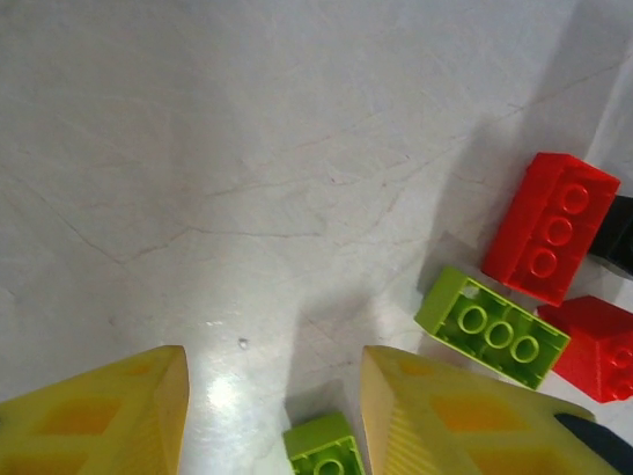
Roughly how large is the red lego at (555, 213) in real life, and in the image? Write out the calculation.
Actual size ≈ 6.4 cm
Opposite edges: (517, 290), (581, 162)
Size in the image = √((581 - 517)² + (290 - 162)²) = 143 px
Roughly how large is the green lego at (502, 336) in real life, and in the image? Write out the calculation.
Actual size ≈ 6.7 cm
Opposite edges: (429, 293), (551, 366)
Size in the image = √((551 - 429)² + (366 - 293)²) = 142 px
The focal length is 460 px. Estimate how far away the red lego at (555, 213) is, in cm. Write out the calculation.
Distance = focal length × actual size / size in the image = 460 × 6.4 / 143 = 20.6 cm
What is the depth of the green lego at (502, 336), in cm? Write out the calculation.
Distance = focal length × actual size / size in the image = 460 × 6.7 / 142 = 21.7 cm
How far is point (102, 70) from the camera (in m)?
0.19
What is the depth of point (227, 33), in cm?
19.4
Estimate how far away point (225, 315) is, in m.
0.21
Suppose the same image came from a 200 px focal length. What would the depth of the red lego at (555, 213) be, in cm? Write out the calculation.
Distance = focal length × actual size / size in the image = 200 × 6.4 / 143 = 9.0 cm
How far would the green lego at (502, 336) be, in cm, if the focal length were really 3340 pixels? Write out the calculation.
Distance = focal length × actual size / size in the image = 3340 × 6.7 / 142 = 157.6 cm
